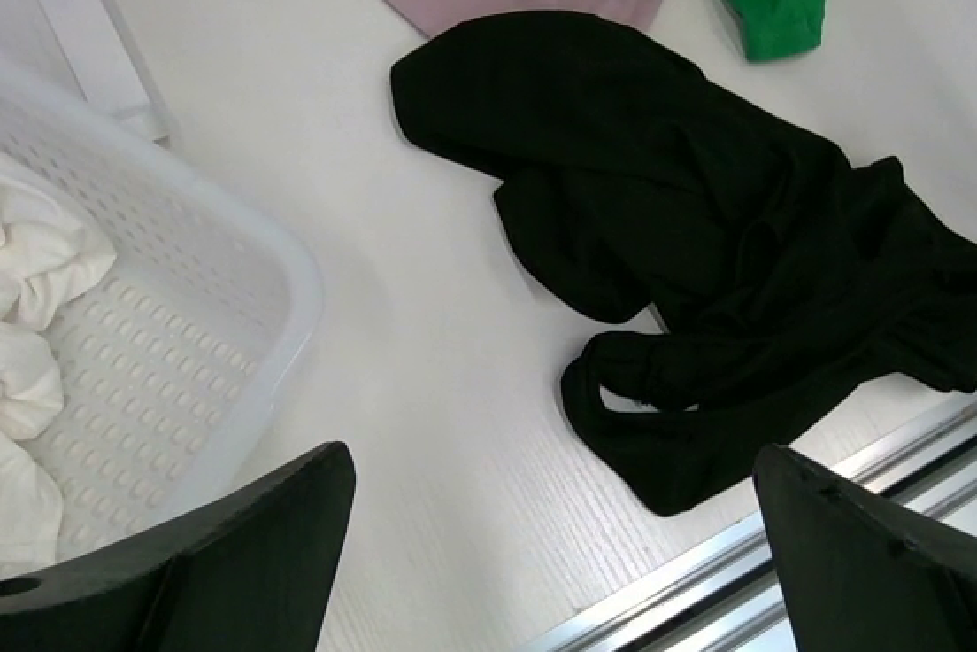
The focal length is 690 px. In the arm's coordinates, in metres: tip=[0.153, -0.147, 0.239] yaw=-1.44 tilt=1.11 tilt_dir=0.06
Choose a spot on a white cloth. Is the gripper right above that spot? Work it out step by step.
White cloth: pixel (57, 254)
Spot straight below the gripper: (499, 509)
Gap right in the image ~ -0.225 m
Gap up in the image ~ 0.118 m
Image right, in the arm's axes = (cos(yaw), sin(yaw)) = (cos(-1.44), sin(-1.44)) = (0.130, -0.991)
Image up, in the arm's axes = (-sin(yaw), cos(yaw)) = (0.991, 0.130)
Move = gap right * image right + gap up * image up = -0.225 * (0.130, -0.991) + 0.118 * (0.991, 0.130) = (0.088, 0.238) m
Target = tip + move = (0.153, -0.147) + (0.088, 0.238) = (0.241, 0.091) m
Length of the move = sqrt(0.088**2 + 0.238**2) = 0.254 m
Lined up (within 0.02 m)? 0.254 >= 0.02, so no
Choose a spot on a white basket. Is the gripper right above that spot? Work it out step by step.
White basket: pixel (174, 355)
Spot straight below the gripper: (499, 509)
Gap right in the image ~ -0.177 m
Gap up in the image ~ 0.077 m
Image right, in the arm's axes = (cos(yaw), sin(yaw)) = (cos(-1.44), sin(-1.44)) = (0.130, -0.991)
Image up, in the arm's axes = (-sin(yaw), cos(yaw)) = (0.991, 0.130)
Move = gap right * image right + gap up * image up = -0.177 * (0.130, -0.991) + 0.077 * (0.991, 0.130) = (0.053, 0.185) m
Target = tip + move = (0.153, -0.147) + (0.053, 0.185) = (0.206, 0.038) m
Length of the move = sqrt(0.053**2 + 0.185**2) = 0.192 m
Lined up (within 0.02 m)? 0.192 >= 0.02, so no
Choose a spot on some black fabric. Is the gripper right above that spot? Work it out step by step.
Black fabric: pixel (800, 275)
Spot straight below the gripper: (499, 509)
Gap right in the image ~ 0.156 m
Gap up in the image ~ 0.125 m
Image right, in the arm's axes = (cos(yaw), sin(yaw)) = (cos(-1.44), sin(-1.44)) = (0.130, -0.991)
Image up, in the arm's axes = (-sin(yaw), cos(yaw)) = (0.991, 0.130)
Move = gap right * image right + gap up * image up = 0.156 * (0.130, -0.991) + 0.125 * (0.991, 0.130) = (0.144, -0.138) m
Target = tip + move = (0.153, -0.147) + (0.144, -0.138) = (0.297, -0.285) m
Length of the move = sqrt(0.144**2 + (-0.138)**2) = 0.199 m
Lined up (within 0.02 m)? 0.199 >= 0.02, so no
